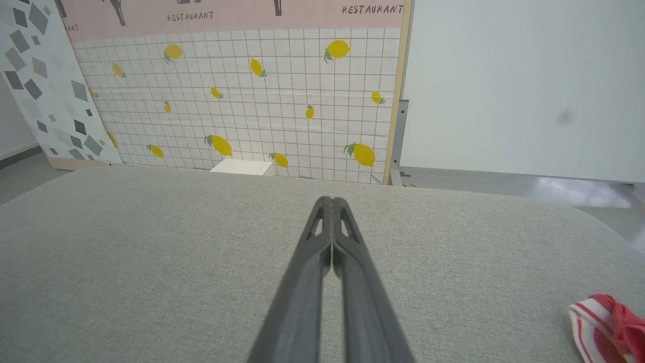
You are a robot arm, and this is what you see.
1. Pixel (118, 206) — depth? Roughly is fine.
Roughly 391 mm.
2. How much further from the lens than pixel (550, 322) is pixel (65, 121)? Roughly is fine.
Roughly 935 mm.
3. the depth at pixel (62, 222)? Roughly is fine.
Roughly 361 mm.
